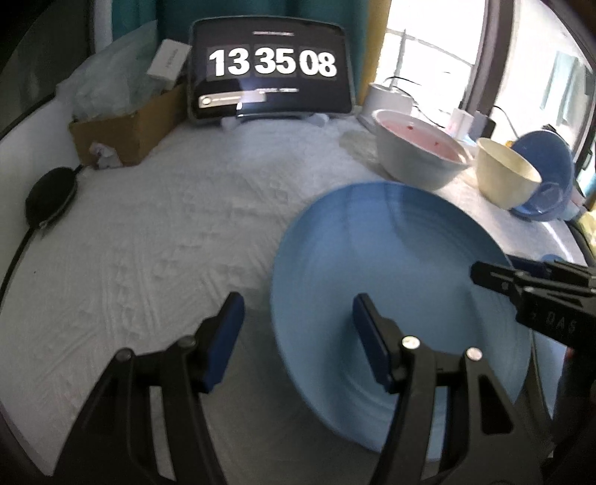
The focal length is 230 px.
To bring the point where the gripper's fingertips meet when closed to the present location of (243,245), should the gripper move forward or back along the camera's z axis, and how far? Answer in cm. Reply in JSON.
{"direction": "forward", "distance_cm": 1.9}

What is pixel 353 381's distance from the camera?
0.310 feet

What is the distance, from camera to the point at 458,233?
16.0 centimetres

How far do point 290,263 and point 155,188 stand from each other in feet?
0.51

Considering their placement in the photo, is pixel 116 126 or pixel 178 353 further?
pixel 116 126

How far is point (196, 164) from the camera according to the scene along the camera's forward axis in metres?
0.21

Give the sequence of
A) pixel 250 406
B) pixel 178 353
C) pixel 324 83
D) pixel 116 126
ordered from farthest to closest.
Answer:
pixel 324 83 → pixel 116 126 → pixel 250 406 → pixel 178 353

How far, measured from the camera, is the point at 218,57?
0.744 feet

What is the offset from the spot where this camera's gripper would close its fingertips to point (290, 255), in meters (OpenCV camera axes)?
(-0.003, -0.027, -0.009)

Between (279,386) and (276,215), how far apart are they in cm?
11.8

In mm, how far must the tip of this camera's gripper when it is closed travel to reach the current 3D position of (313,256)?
28

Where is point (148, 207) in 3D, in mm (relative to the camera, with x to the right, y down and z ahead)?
(-126, -28, 165)

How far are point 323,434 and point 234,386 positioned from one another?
0.166 ft

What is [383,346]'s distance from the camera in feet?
0.24

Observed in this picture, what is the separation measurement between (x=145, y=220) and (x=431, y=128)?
32.8 centimetres

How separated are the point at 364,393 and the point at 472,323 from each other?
9.6cm

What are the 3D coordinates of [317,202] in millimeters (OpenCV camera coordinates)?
(14, -25, 145)

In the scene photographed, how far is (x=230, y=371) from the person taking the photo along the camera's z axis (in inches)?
3.86

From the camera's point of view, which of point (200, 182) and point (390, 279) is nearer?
point (390, 279)

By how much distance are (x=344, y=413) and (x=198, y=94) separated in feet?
1.14

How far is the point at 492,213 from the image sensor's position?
8.48 inches

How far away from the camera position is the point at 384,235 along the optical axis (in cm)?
15.9

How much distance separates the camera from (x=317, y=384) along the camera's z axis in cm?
8.7

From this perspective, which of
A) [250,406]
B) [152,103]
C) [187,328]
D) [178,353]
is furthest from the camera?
[152,103]

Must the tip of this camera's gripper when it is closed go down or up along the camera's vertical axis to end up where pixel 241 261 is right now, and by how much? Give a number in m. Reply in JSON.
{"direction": "up", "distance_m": 0.022}

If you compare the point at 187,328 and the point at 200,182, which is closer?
the point at 187,328

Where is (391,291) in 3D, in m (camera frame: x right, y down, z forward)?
(0.060, 0.032, 0.134)
